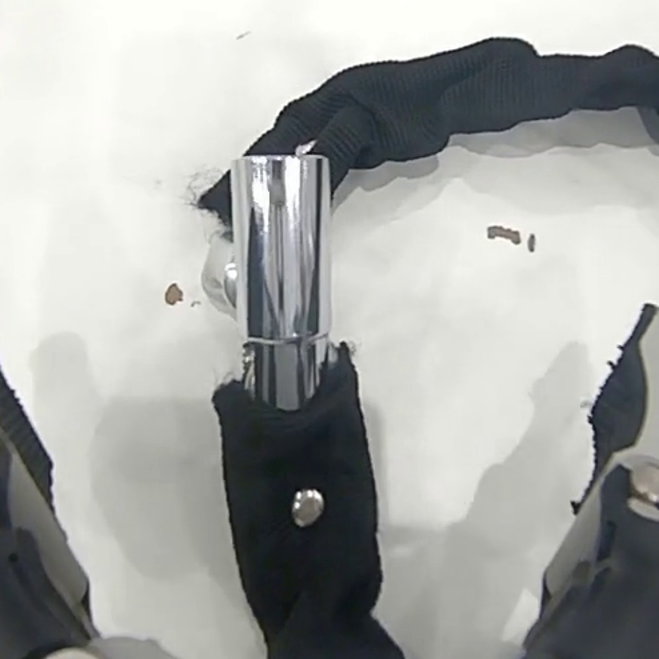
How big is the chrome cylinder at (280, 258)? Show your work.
True size ≈ 4.7 cm
Opposite edges: (280, 156), (280, 407)
Size in pixels = 407 - 156 = 251 px
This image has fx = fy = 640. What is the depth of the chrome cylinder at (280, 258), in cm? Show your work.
Depth = focal length × true size / size in pixels = 640 × 4.7 / 251 = 12.0 cm
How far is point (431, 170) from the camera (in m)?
0.162
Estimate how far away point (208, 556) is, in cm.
13.8
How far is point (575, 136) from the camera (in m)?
0.162
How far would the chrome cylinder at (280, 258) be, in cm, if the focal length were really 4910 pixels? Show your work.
Depth = focal length × true size / size in pixels = 4910 × 4.7 / 251 = 91.9 cm
